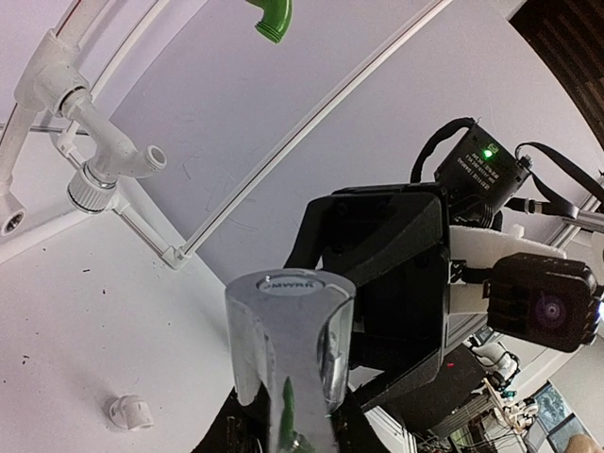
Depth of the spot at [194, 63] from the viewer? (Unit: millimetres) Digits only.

730

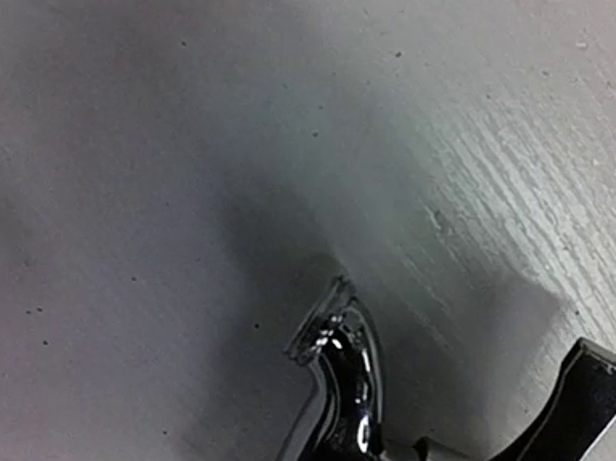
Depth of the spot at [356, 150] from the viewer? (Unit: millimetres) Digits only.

108

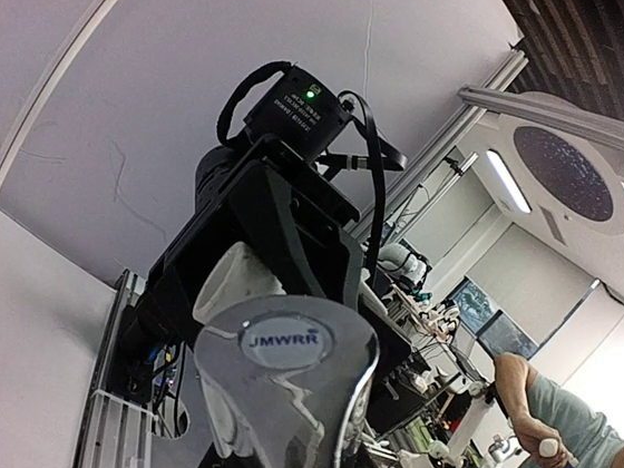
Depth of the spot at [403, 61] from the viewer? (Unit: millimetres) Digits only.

632

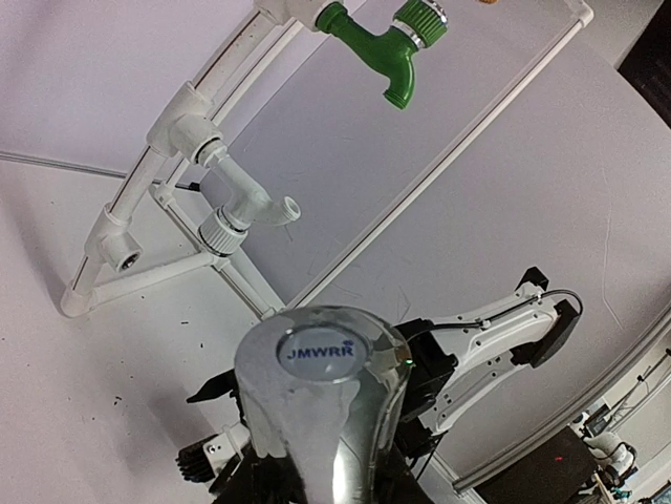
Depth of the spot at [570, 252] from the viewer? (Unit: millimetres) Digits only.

620

